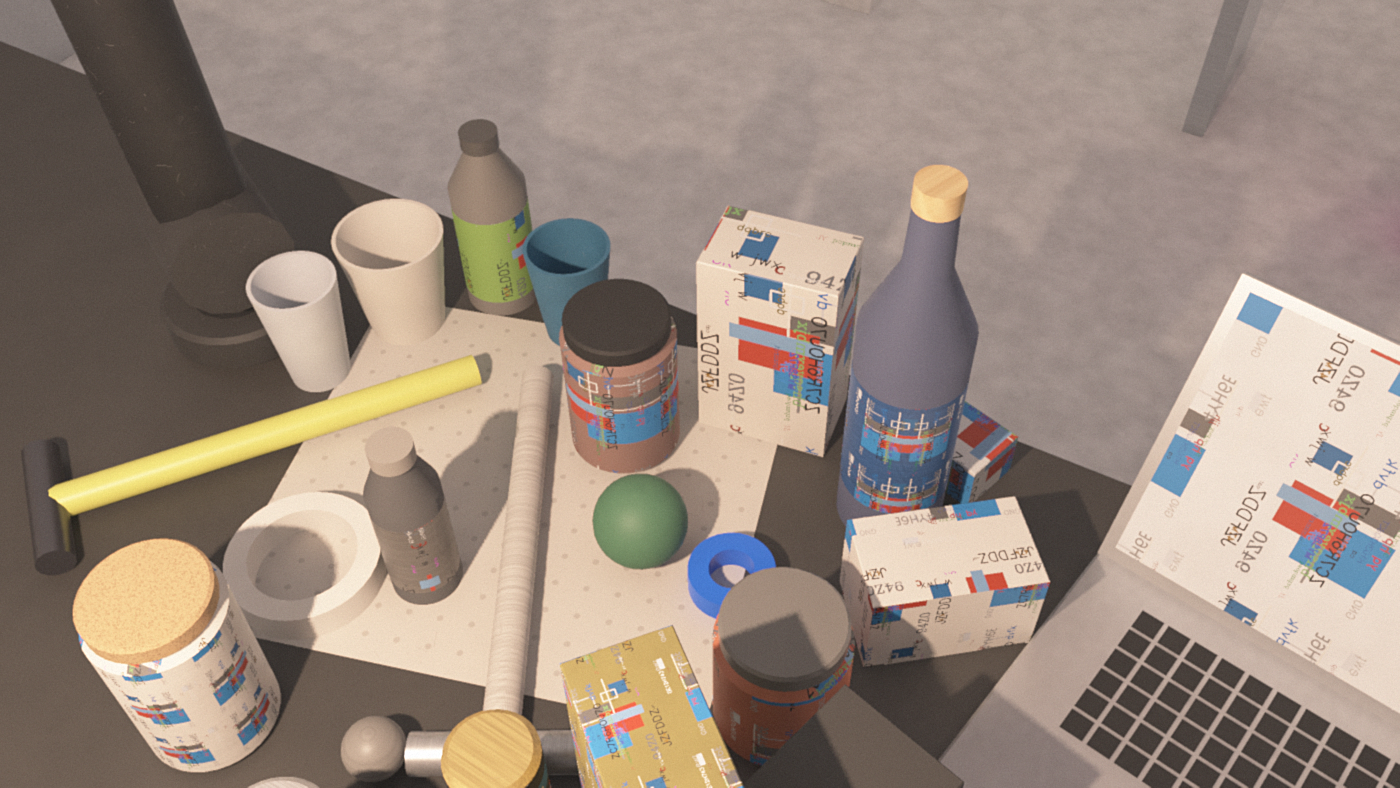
Checking: how far is the box at (941, 581) from my camera right now?
Approx. 0.819 metres.

Depth-wise, the spot at (783, 506) or the spot at (947, 583): which comes first?
The spot at (947, 583).

From where this photo was taken, how far away is the bottle at (910, 364)?
Approx. 0.787 metres.

